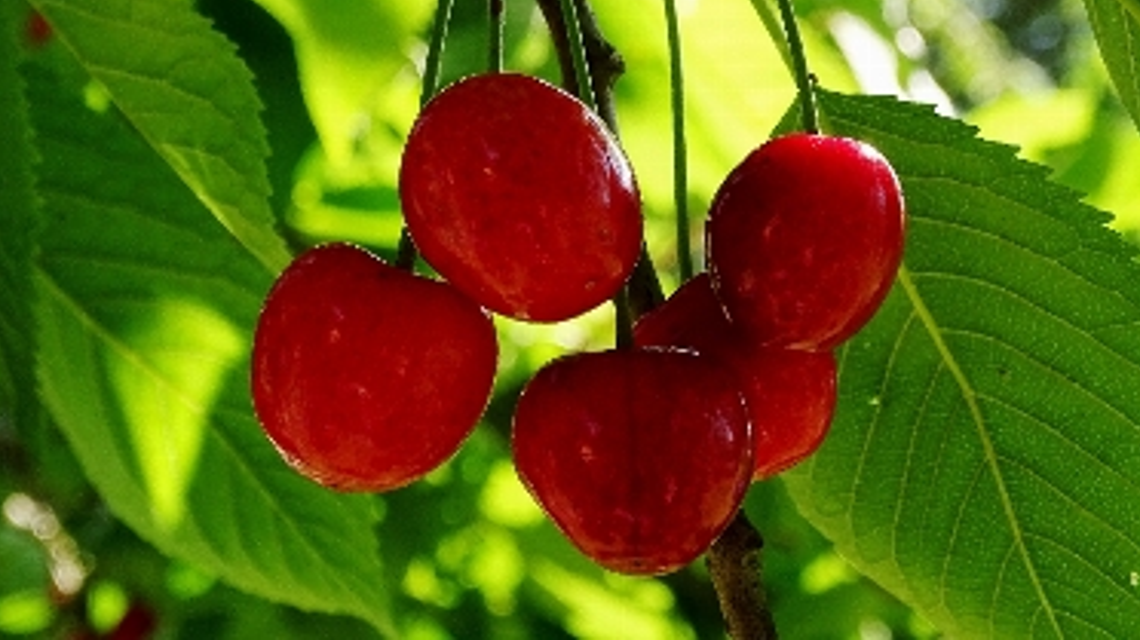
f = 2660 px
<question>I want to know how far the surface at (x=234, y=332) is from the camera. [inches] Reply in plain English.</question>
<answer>The surface at (x=234, y=332) has a depth from the camera of 12.6 inches.</answer>
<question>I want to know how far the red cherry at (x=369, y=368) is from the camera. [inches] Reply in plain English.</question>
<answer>The red cherry at (x=369, y=368) has a depth from the camera of 9.7 inches.</answer>
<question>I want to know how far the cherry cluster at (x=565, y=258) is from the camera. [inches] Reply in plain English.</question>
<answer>The cherry cluster at (x=565, y=258) has a depth from the camera of 9.3 inches.</answer>
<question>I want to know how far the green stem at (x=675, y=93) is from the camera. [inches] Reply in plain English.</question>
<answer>The green stem at (x=675, y=93) has a depth from the camera of 10.8 inches.</answer>
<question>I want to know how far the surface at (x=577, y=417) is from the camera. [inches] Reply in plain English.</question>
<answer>The surface at (x=577, y=417) has a depth from the camera of 9.7 inches.</answer>
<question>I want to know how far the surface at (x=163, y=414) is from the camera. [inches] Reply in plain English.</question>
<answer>The surface at (x=163, y=414) has a depth from the camera of 12.8 inches.</answer>
